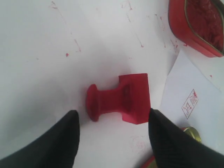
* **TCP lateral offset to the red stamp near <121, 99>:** 0.7 cm right.
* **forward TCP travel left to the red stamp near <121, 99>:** 3.5 cm.
